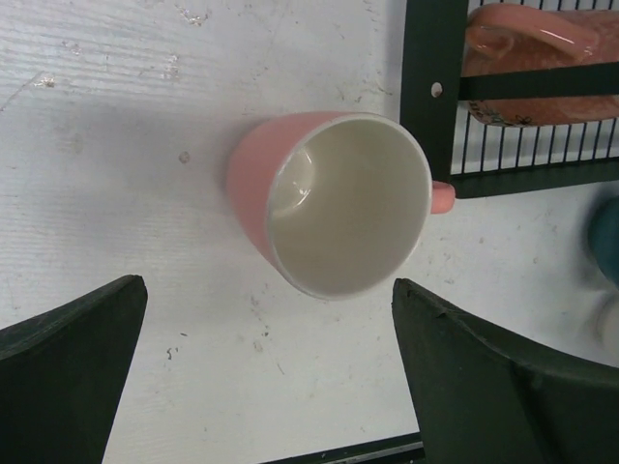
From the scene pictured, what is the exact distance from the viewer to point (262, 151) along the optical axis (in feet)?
0.623

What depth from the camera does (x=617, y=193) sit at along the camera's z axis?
43.1 centimetres

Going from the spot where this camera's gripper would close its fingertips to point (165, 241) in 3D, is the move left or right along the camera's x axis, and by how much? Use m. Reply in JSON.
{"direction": "left", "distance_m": 0.073}

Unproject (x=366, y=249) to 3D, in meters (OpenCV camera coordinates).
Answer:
(0.028, 0.009, 0.216)

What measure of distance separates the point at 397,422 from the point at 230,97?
1.050 ft

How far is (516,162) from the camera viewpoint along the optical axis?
1.148ft

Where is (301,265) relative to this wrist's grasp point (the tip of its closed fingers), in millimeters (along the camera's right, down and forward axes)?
(11, -2, 57)

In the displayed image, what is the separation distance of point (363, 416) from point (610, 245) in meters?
0.270

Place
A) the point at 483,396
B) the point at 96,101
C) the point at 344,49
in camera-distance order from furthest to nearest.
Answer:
1. the point at 344,49
2. the point at 96,101
3. the point at 483,396

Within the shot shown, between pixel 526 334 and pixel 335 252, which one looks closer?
pixel 335 252

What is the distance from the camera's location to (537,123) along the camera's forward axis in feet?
0.862

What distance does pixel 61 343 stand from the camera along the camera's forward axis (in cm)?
9.0

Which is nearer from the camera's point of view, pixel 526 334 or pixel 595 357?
pixel 526 334

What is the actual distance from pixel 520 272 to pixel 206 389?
0.988 ft

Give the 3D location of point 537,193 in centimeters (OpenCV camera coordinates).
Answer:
(20.0, -3.3, 38.1)

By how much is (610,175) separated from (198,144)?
30.6 cm

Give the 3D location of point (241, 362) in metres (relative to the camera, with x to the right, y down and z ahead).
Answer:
(-0.050, 0.095, 0.299)

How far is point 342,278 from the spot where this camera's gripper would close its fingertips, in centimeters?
6.2

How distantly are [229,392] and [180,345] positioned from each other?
0.057 meters

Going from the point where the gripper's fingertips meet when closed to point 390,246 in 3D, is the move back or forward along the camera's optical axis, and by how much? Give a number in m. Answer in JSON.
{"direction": "forward", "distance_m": 0.059}

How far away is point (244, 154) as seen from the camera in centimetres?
22.0

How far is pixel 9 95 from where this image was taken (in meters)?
0.198

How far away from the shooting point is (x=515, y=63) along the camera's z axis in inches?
9.61

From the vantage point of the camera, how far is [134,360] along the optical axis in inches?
10.38

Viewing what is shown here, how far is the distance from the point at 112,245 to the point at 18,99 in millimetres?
89

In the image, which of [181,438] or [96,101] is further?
[181,438]

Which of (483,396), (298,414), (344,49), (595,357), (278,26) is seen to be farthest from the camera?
(595,357)
